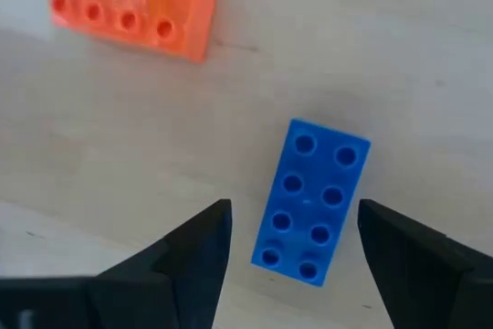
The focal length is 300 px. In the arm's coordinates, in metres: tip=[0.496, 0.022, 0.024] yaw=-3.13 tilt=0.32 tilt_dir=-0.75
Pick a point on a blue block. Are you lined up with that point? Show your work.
Blue block: pixel (323, 155)
Spot straight below the gripper: (304, 205)
Gap right in the picture ≈ 0.007 m
Gap up in the picture ≈ 0.020 m
Picture right, in the arm's axes = (cos(yaw), sin(yaw)) = (cos(-3.13), sin(-3.13)) = (-1.000, -0.012)
Picture up, in the arm's axes = (-sin(yaw), cos(yaw)) = (0.012, -1.000)
Move = gap right * picture right + gap up * picture up = 0.007 * (-1.000, -0.012) + 0.020 * (0.012, -1.000) = (-0.007, -0.020) m
New position = tip + move = (0.496, 0.022) + (-0.007, -0.020) = (0.489, 0.002) m
Distance to move = sqrt((-0.007)^2 + (-0.020)^2) = 0.021 m
Lined up (within 0.02 m)? 0.021 >= 0.02, so no
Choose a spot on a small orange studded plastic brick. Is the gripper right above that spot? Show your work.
Small orange studded plastic brick: pixel (165, 26)
Spot straight below the gripper: (304, 205)
Gap right in the picture ≈ -0.061 m
Gap up in the picture ≈ 0.074 m
Picture right, in the arm's axes = (cos(yaw), sin(yaw)) = (cos(-3.13), sin(-3.13)) = (-1.000, -0.012)
Picture up, in the arm's axes = (-sin(yaw), cos(yaw)) = (0.012, -1.000)
Move = gap right * picture right + gap up * picture up = -0.061 * (-1.000, -0.012) + 0.074 * (0.012, -1.000) = (0.062, -0.073) m
New position = tip + move = (0.496, 0.022) + (0.062, -0.073) = (0.558, -0.051) m
Distance to move = sqrt(0.062^2 + (-0.073)^2) = 0.096 m
Lined up (within 0.02 m)? 0.096 >= 0.02, so no
